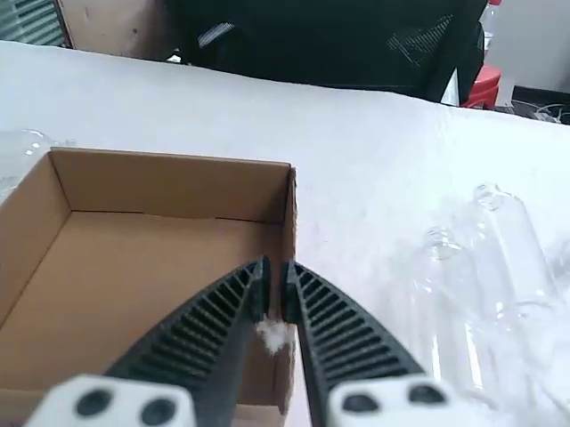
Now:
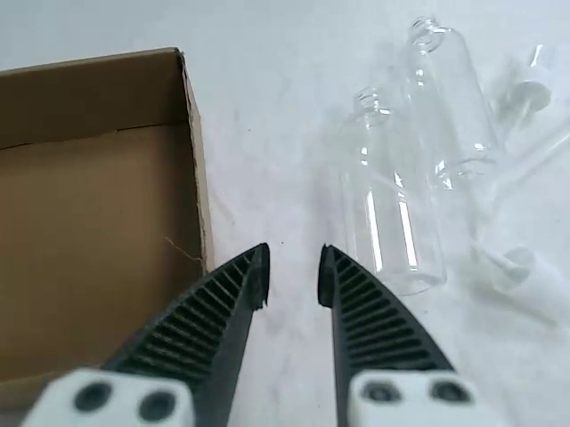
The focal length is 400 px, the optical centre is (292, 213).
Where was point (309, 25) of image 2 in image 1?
[386, 171]
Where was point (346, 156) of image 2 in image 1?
[412, 280]
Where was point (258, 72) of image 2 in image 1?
[340, 198]
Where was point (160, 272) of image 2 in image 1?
hidden
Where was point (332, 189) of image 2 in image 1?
[398, 306]
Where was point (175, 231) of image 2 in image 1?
hidden
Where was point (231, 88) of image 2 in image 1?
[316, 206]
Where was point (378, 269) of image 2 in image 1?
hidden
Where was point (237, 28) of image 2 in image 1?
[326, 164]
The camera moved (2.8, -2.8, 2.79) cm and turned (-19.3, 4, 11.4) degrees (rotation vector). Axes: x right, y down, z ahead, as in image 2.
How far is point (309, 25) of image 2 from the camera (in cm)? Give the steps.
Same point in image 1: (386, 171)
Lens distortion: small
With the camera's turn undone = (386, 171) rotated by (19.3, -4, -11.4) degrees = (340, 9)
Shift in x = 340 - 309 = 31 px
Pixels from centre = 340 - 292 = 48 px
Depth = (focal length · move right - pixels from centre · move ahead) / shift = (400 · 2.8 - 48 · 2.79) / 31 = (1120 - 133.92) / 31 = 986.08 / 31 = 31.8 cm
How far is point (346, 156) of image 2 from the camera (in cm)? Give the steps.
Same point in image 1: (412, 280)
Lens distortion: small
With the camera's turn undone = (412, 280) rotated by (19.3, -4, -11.4) degrees = (380, 123)
Shift in x = 380 - 346 = 34 px
Pixels from centre = 380 - 292 = 88 px
Depth = (focal length · move right - pixels from centre · move ahead) / shift = (400 · 2.8 - 88 · 2.79) / 34 = (1120 - 245.52) / 34 = 874.48 / 34 = 25.7 cm
